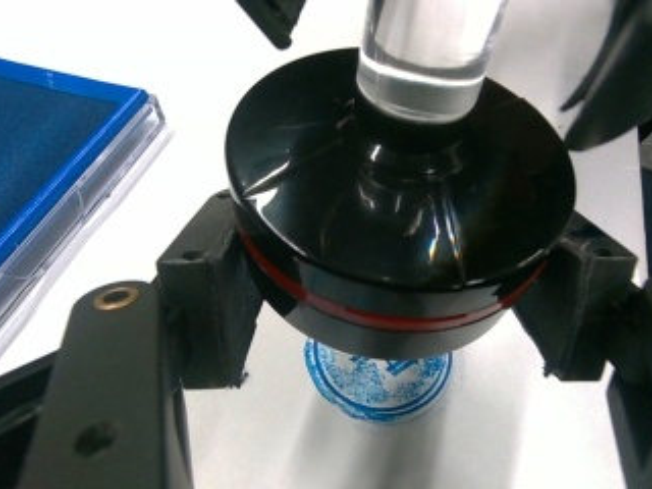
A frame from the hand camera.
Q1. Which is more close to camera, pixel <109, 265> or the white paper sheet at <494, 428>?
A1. the white paper sheet at <494, 428>

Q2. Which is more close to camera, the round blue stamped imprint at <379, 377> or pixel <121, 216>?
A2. the round blue stamped imprint at <379, 377>

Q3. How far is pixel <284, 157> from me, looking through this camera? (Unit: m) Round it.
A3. 0.07 meters

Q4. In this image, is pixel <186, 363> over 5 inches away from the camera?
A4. no

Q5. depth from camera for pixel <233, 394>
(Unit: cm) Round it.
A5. 13 centimeters

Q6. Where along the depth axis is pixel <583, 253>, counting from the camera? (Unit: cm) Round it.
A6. 7 centimeters

